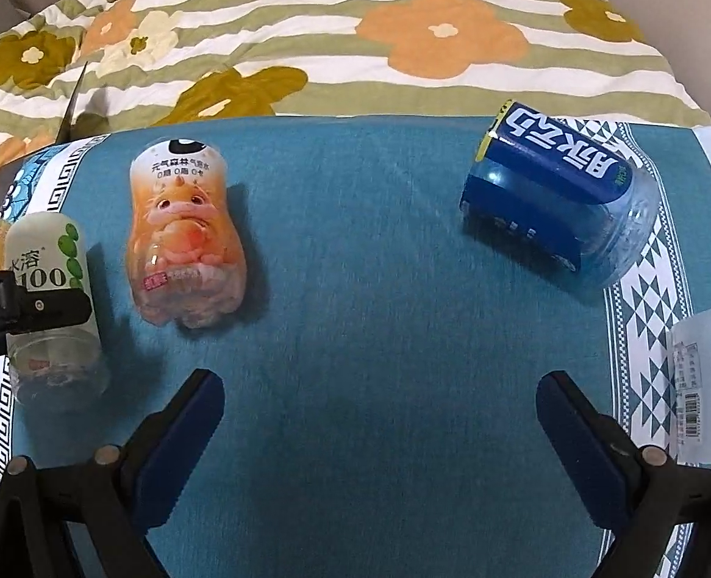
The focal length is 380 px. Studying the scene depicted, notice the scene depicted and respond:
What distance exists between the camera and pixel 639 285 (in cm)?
17.1

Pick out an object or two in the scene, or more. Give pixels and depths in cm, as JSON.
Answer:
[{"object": "flowered striped quilt", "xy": [377, 24], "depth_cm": 53.3}]

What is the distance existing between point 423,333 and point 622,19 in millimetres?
869

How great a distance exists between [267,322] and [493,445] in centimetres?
12.6

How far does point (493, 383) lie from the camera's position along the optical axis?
0.166 m

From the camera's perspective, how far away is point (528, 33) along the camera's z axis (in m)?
0.498

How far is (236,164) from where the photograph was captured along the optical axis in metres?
0.225

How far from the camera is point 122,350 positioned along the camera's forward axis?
0.628 feet

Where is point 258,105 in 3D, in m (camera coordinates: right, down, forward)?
(-0.147, -0.268, 0.492)

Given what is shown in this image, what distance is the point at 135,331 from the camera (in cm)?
19.4

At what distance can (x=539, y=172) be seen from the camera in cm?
13.7

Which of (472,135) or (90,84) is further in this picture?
(90,84)

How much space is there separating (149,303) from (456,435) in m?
0.153

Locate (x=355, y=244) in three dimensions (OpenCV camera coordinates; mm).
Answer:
(0, -24, 197)

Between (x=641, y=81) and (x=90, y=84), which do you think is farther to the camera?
(x=90, y=84)

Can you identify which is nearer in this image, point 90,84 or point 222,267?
point 222,267

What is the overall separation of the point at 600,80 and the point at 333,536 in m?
0.664

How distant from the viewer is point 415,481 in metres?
0.155
